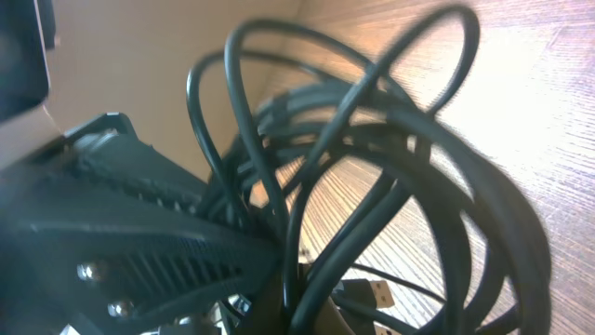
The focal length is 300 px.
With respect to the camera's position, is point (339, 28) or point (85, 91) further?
point (85, 91)

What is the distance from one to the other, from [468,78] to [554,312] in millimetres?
213

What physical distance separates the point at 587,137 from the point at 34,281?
310 millimetres

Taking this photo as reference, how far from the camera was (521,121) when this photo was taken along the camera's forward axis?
248 millimetres

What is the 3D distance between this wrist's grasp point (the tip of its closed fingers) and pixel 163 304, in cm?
4.5

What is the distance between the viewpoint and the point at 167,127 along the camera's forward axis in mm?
765

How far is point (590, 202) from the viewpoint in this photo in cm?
19.7

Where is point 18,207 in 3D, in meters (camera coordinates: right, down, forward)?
(-0.075, 0.011, 0.081)

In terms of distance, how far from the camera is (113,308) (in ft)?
0.32

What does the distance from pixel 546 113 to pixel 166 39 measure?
711mm

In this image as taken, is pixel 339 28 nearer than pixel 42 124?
No

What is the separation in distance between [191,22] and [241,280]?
0.73 metres

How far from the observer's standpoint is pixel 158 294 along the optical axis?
3.81 inches

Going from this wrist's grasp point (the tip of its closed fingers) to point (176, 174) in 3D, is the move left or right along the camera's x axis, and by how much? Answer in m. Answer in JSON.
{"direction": "left", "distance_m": 0.041}

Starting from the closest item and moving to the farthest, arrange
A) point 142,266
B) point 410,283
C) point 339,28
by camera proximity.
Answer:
point 142,266 → point 410,283 → point 339,28

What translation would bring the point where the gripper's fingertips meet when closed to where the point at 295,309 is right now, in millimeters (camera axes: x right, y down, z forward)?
(0, -4, -29)

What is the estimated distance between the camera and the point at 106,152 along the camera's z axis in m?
0.10

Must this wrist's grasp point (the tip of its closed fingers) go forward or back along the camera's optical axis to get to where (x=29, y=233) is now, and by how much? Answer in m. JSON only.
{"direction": "back", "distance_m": 0.017}

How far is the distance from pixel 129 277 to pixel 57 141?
0.06 metres

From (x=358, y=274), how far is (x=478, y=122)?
0.664 ft

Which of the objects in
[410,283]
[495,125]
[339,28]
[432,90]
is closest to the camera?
[495,125]

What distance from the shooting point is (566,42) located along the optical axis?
0.24m

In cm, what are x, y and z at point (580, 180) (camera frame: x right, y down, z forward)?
(19.7, 0.9, 20.5)

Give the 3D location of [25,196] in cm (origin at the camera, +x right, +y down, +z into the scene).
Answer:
(-7.6, 0.8, 8.4)

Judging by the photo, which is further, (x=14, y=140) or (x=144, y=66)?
(x=144, y=66)

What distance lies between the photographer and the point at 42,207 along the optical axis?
8.2 cm

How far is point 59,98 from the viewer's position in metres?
0.67
